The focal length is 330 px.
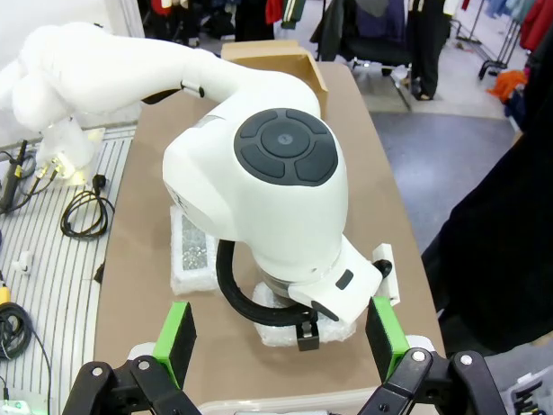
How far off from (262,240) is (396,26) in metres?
2.427

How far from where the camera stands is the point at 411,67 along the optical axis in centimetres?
221.0

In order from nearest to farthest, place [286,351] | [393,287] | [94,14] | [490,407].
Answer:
1. [490,407]
2. [393,287]
3. [286,351]
4. [94,14]

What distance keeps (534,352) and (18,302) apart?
2.204m

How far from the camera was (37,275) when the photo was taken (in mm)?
679

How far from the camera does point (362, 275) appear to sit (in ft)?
0.991

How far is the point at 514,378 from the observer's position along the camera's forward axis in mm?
1182

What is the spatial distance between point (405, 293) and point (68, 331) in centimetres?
71.6

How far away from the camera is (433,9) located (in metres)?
1.717

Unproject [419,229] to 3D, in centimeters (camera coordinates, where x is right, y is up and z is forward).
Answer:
(78.4, -11.6, 168.5)

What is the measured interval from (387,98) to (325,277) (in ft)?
7.696

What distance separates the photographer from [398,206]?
0.639 m

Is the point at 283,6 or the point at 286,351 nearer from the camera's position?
the point at 286,351

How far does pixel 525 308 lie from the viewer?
0.444 metres

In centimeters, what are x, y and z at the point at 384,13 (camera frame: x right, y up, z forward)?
(78.1, 141.2, 200.5)

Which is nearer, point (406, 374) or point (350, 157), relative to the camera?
point (406, 374)

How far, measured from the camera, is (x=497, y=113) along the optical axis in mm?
2388
